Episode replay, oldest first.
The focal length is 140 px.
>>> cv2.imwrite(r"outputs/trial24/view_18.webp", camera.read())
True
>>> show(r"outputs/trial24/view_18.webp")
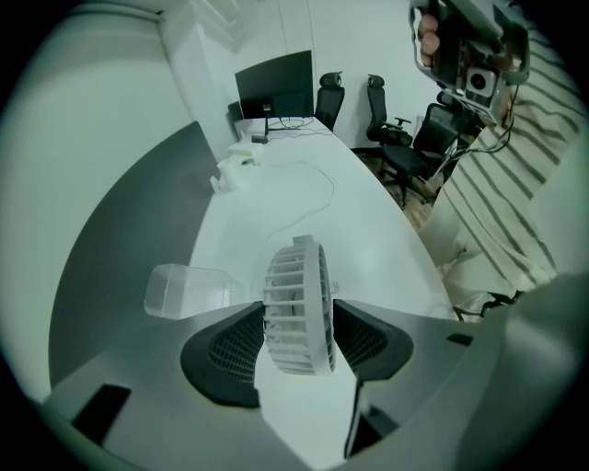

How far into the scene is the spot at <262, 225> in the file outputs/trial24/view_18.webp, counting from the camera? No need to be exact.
14 in
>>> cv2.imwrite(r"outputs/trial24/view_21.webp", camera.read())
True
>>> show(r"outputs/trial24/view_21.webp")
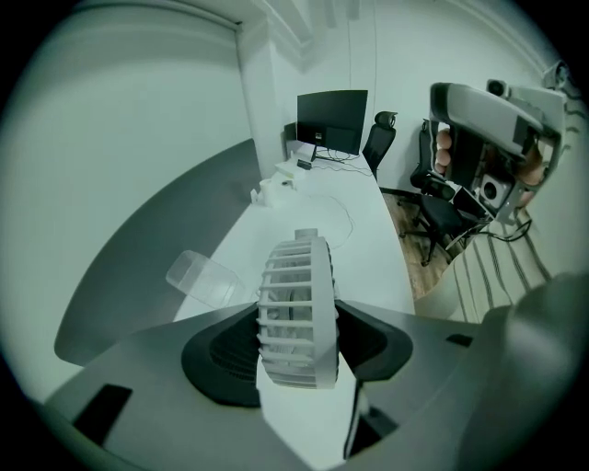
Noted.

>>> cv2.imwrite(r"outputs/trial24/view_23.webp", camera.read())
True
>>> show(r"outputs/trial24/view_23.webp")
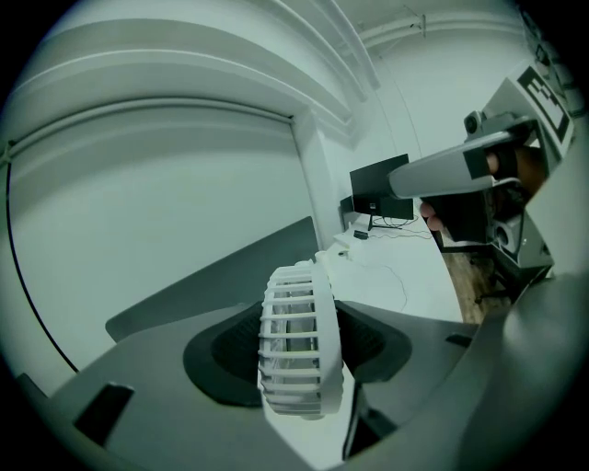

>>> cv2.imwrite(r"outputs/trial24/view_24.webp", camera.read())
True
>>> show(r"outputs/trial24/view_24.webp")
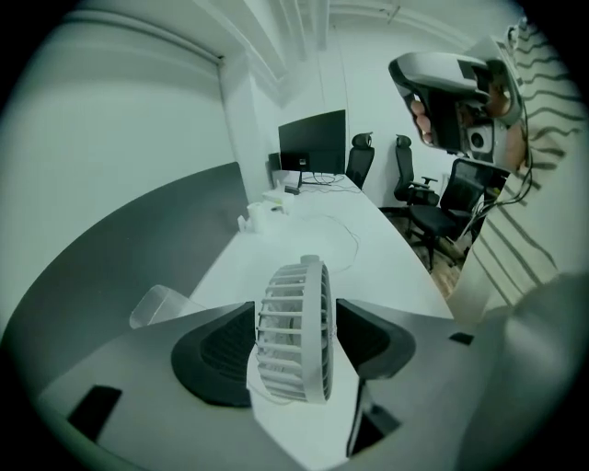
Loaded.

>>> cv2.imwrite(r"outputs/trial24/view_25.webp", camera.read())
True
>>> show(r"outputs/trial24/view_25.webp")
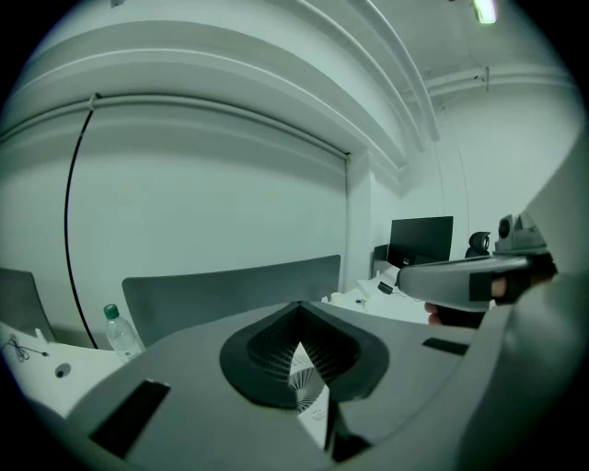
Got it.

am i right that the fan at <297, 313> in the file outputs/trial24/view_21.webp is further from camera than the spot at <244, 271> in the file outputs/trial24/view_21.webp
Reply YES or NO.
NO
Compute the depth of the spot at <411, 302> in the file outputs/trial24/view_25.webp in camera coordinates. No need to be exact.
22 in
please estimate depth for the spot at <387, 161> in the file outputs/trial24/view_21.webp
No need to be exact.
61 in
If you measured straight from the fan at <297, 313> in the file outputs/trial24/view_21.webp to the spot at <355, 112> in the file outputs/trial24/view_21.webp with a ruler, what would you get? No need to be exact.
35 in
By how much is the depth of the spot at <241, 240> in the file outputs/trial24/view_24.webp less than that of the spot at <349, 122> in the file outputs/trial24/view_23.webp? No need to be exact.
39 in
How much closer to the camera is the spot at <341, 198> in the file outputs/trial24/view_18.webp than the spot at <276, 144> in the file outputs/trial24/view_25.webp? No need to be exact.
13 in
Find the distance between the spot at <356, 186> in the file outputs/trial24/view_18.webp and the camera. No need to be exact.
16 in
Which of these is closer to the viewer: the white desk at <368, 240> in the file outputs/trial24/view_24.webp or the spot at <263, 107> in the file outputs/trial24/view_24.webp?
The white desk at <368, 240> in the file outputs/trial24/view_24.webp
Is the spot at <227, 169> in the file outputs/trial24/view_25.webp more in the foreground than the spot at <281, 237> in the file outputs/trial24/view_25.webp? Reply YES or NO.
YES
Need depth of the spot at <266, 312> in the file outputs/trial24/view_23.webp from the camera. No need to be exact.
3 in
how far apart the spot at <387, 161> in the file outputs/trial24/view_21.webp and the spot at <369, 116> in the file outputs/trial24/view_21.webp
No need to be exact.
25 in
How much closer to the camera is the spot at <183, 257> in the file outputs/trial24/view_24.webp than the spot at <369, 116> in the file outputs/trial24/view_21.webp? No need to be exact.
38 in
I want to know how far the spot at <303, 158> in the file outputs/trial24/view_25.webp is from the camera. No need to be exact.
32 in
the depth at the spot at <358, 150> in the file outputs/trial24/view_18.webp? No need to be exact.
74 in
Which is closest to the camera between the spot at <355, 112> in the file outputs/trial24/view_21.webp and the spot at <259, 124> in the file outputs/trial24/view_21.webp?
The spot at <355, 112> in the file outputs/trial24/view_21.webp
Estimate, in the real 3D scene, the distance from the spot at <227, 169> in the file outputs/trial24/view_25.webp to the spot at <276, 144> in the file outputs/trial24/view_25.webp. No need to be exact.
13 in
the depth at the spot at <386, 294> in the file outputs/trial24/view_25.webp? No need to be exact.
27 in
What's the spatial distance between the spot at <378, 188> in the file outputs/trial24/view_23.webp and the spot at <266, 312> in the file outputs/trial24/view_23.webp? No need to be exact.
39 in
